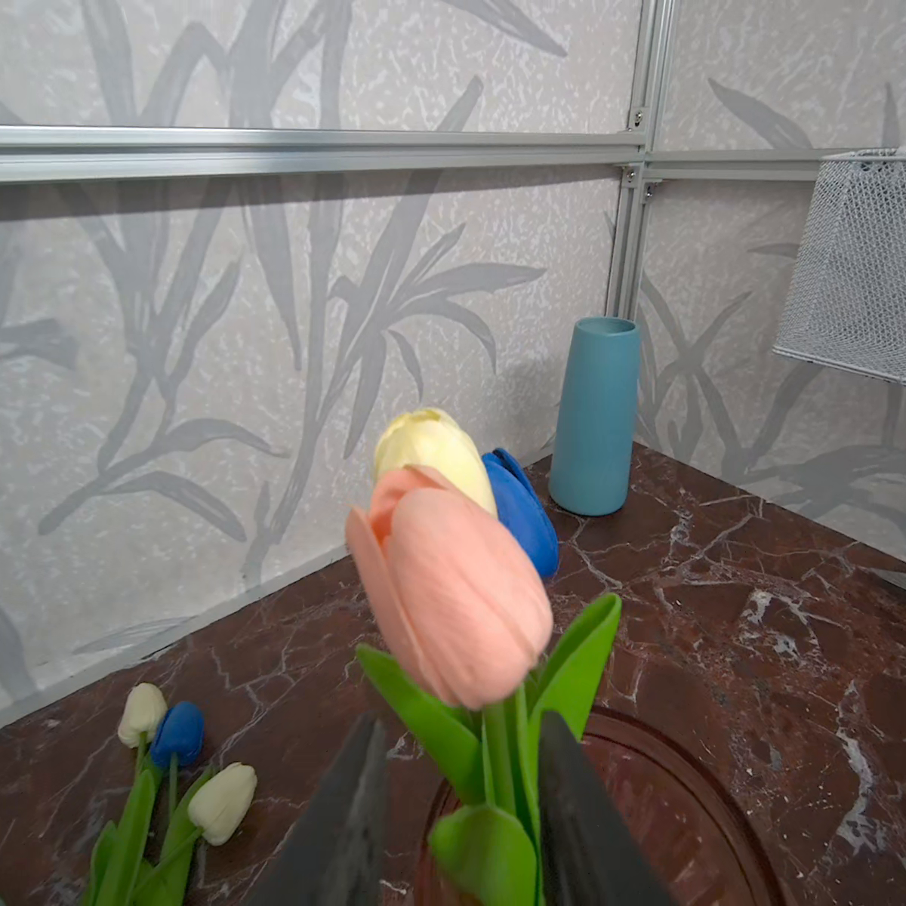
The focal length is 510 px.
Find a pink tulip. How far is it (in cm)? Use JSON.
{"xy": [450, 597], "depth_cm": 9.4}
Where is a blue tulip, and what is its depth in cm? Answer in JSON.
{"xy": [521, 509], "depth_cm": 15.6}
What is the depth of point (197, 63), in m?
0.387
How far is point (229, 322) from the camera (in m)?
0.466
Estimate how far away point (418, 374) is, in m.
0.626
